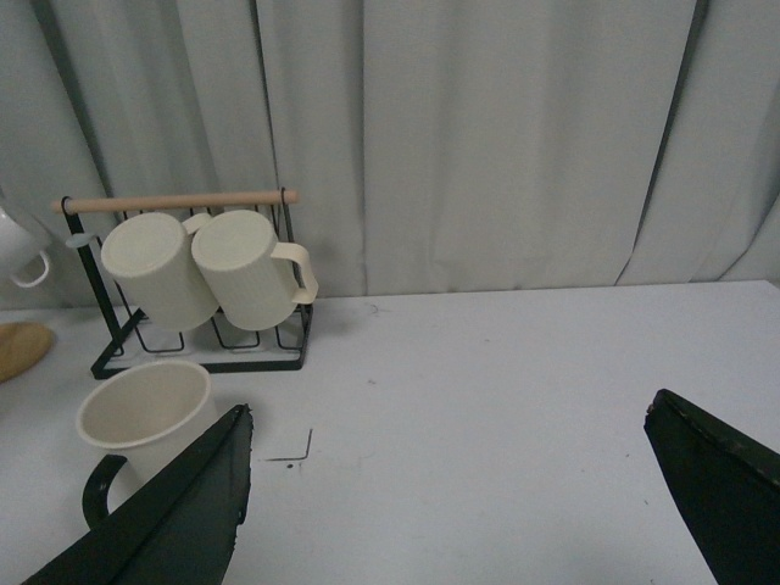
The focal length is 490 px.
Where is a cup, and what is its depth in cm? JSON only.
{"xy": [239, 255], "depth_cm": 42.2}
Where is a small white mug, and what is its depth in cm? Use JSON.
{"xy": [148, 256], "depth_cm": 42.2}
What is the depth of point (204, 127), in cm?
50.7
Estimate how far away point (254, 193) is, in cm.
48.7
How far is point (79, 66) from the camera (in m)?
0.481
